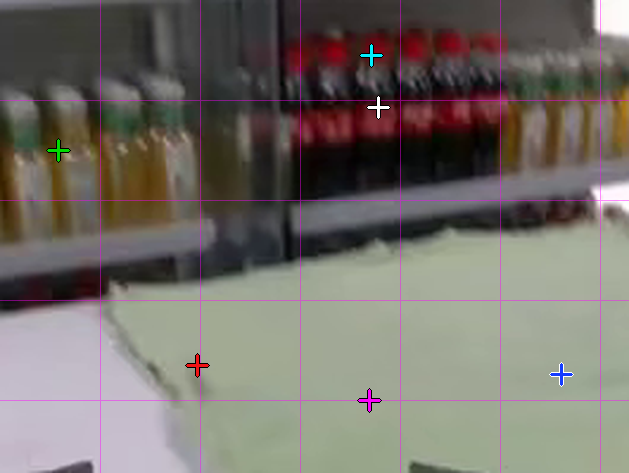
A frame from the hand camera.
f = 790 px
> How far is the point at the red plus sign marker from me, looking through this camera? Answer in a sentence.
The distance from the camera to the point at the red plus sign marker is 17.5 inches.
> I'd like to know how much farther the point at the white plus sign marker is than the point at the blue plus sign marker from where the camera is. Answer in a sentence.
The point at the white plus sign marker is farther from the camera than the point at the blue plus sign marker by 18.5 inches.
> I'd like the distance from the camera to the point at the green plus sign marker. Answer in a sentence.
The point at the green plus sign marker is at a depth of 31.0 inches.
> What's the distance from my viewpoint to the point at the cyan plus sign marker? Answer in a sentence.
Seen from the camera, the point at the cyan plus sign marker lies at a depth of 36.9 inches.
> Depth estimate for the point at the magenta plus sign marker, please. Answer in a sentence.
The estimated depth of the point at the magenta plus sign marker from the camera is 16.4 inches.
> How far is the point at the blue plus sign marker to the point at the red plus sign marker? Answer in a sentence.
The direct distance between the point at the blue plus sign marker and the point at the red plus sign marker works out to 7.9 inches.
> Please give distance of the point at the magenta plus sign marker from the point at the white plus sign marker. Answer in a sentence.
distance from the point at the magenta plus sign marker to the point at the white plus sign marker is roughly 21.8 inches
